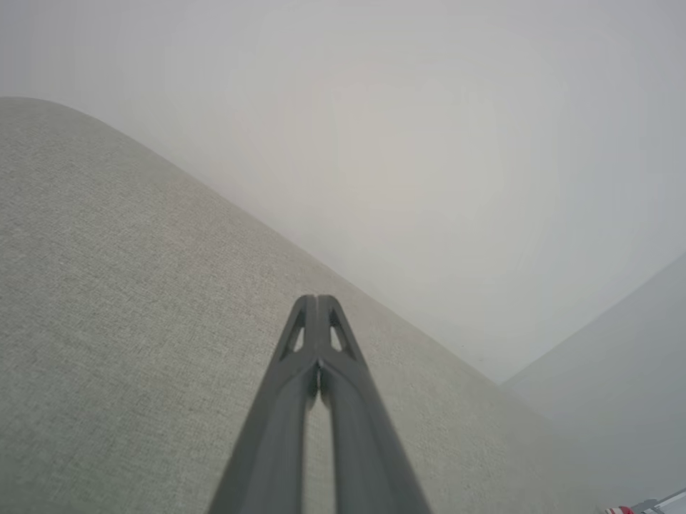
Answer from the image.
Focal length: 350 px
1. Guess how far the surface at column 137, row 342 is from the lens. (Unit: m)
0.210 metres.
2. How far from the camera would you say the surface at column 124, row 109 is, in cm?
52.2 centimetres.
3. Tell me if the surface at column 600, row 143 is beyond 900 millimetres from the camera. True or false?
False.
